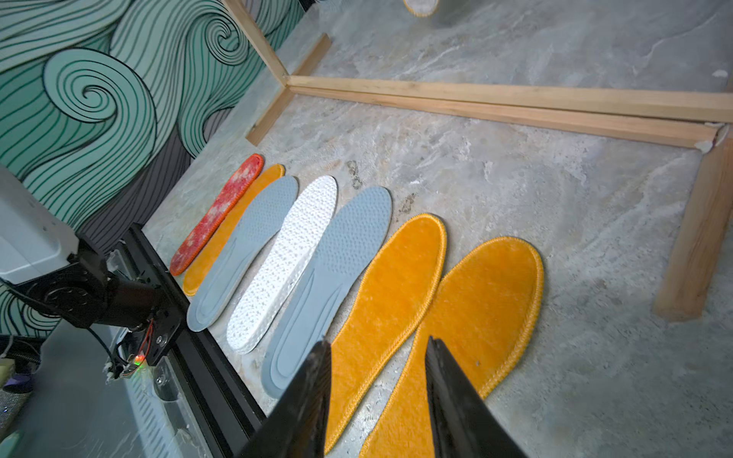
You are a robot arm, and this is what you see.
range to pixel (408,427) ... 20.1 cm
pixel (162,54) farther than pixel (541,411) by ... 39.9 cm
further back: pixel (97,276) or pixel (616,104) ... pixel (97,276)
